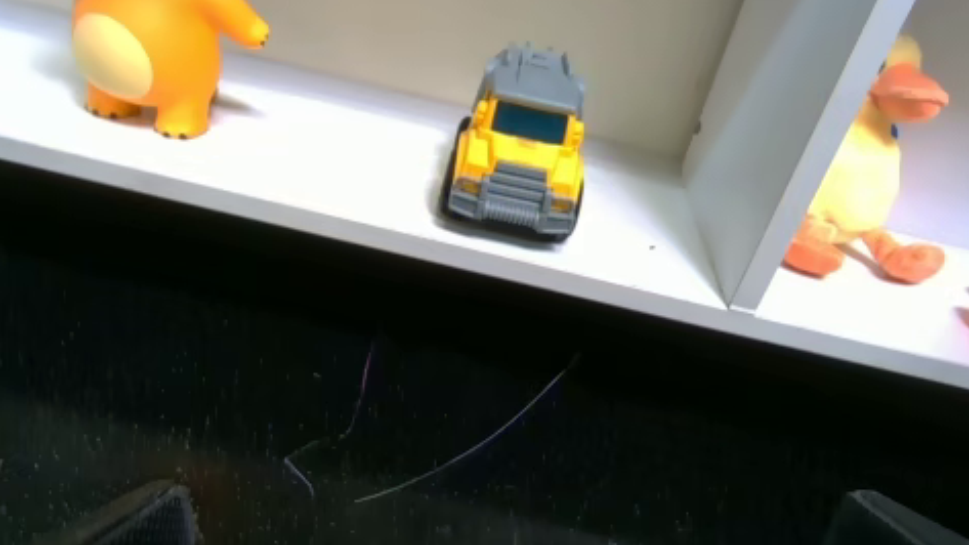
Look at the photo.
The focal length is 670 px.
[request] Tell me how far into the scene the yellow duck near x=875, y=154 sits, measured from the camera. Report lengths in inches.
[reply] roughly 13.5 in
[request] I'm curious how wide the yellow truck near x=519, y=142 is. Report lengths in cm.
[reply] roughly 5.8 cm
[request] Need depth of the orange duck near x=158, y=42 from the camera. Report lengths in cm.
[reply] roughly 29.9 cm
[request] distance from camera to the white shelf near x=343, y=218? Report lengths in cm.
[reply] roughly 29.8 cm
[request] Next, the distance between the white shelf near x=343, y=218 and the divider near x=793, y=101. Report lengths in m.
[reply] roughly 0.203 m
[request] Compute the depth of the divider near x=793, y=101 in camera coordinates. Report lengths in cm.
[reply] roughly 28.5 cm
